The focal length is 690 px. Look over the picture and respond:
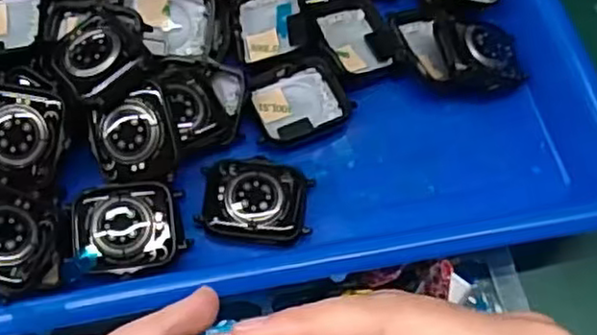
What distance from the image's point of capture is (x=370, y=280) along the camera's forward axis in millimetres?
277

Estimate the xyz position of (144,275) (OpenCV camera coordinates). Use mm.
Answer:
(-60, 42, 264)

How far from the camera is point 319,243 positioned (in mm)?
289

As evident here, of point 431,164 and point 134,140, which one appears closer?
point 134,140

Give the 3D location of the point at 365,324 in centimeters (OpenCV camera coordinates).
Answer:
(1.8, 4.2, 18.6)

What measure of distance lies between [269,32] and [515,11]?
0.389ft

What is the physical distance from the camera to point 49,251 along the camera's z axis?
0.836 ft

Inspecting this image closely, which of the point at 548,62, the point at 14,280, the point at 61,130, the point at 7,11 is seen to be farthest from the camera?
the point at 548,62

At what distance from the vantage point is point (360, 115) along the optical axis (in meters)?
0.318

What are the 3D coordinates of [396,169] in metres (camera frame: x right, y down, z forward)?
(0.043, 0.001, 0.310)

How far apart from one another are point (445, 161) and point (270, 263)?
0.301 feet

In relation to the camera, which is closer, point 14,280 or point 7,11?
point 14,280

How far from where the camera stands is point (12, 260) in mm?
246

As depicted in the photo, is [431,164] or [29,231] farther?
[431,164]

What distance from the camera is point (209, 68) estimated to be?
302 mm

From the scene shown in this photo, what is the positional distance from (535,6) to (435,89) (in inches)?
2.49

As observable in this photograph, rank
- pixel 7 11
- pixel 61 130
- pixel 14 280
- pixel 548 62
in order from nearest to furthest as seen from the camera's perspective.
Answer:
pixel 14 280, pixel 61 130, pixel 7 11, pixel 548 62

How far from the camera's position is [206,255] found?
277 millimetres

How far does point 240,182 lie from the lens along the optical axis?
287mm

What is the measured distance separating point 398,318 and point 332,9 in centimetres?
18.5

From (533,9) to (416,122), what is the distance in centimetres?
8.1

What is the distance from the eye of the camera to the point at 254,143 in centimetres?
30.7

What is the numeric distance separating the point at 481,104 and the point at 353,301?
6.67 inches
